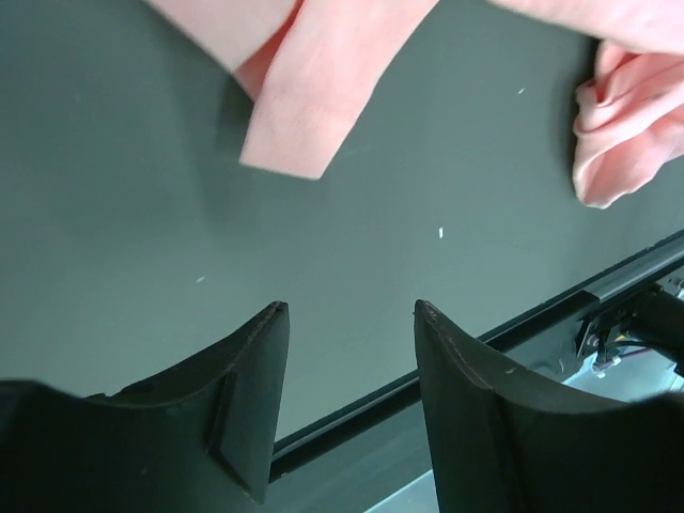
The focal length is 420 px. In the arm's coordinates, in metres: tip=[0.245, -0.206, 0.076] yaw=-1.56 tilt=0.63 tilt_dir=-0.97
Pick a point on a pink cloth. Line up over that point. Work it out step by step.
Pink cloth: pixel (310, 59)
Spot straight below the gripper: (279, 236)
Gap right in the image ≈ 0.013 m
Gap up in the image ≈ 0.078 m
Image right, in the arm's axes = (cos(yaw), sin(yaw)) = (cos(-1.56), sin(-1.56)) = (0.011, -1.000)
Image up, in the arm's axes = (-sin(yaw), cos(yaw)) = (1.000, 0.011)
Move = gap right * image right + gap up * image up = 0.013 * (0.011, -1.000) + 0.078 * (1.000, 0.011) = (0.078, -0.012) m
Target = tip + move = (0.245, -0.206) + (0.078, -0.012) = (0.323, -0.218) m
Length of the move = sqrt(0.078^2 + (-0.012)^2) = 0.079 m
Lined up to begin with (within 0.02 m)? 0.079 >= 0.02, so no
